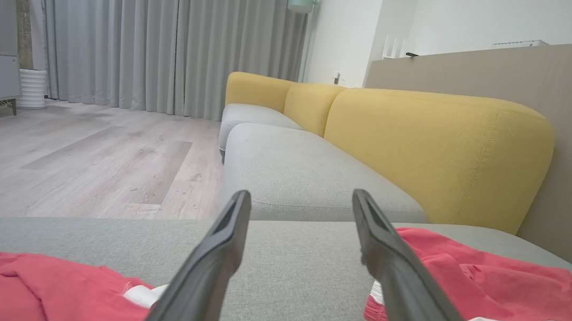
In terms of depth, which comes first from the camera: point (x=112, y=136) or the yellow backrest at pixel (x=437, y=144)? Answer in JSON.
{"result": "yellow backrest at pixel (x=437, y=144)"}

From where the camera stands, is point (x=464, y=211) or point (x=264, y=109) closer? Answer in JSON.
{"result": "point (x=464, y=211)"}

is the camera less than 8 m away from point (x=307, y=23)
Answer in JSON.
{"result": true}

